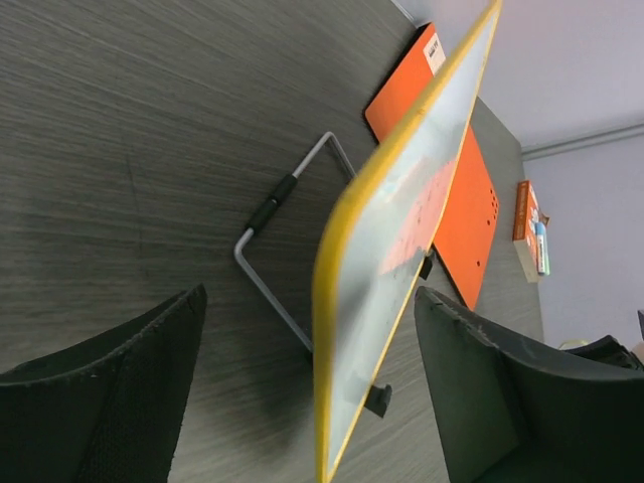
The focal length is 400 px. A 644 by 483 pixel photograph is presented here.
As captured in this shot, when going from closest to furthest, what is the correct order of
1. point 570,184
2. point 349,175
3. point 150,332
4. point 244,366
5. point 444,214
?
point 150,332 → point 244,366 → point 349,175 → point 444,214 → point 570,184

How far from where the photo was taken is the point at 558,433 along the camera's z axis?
63 mm

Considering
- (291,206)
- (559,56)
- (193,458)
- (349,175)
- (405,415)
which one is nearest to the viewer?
(193,458)

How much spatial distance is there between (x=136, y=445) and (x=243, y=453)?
0.511 ft

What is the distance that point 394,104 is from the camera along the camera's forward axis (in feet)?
1.416

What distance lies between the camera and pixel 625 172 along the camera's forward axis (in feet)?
2.913

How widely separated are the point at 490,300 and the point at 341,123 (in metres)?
0.429

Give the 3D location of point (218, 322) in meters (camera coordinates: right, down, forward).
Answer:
(-0.059, 0.045, 0.225)

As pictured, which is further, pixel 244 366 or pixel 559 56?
pixel 559 56

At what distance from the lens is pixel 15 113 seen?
0.525ft

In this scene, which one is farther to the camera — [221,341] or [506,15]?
[506,15]

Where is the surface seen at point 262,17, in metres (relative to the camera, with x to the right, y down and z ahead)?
(-0.044, -0.165, 0.285)

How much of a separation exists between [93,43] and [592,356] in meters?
0.576

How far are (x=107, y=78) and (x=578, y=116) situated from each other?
922 mm

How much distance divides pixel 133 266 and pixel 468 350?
15.9 cm

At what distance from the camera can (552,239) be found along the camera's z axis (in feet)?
3.183

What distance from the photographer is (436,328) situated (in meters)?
0.124

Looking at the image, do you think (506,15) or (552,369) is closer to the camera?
(552,369)

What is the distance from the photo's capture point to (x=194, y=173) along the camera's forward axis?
0.224 meters

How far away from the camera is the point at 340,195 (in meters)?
0.337

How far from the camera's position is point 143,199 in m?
0.198

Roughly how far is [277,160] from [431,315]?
184mm

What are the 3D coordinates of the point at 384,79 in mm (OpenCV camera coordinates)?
(68, -180, 432)
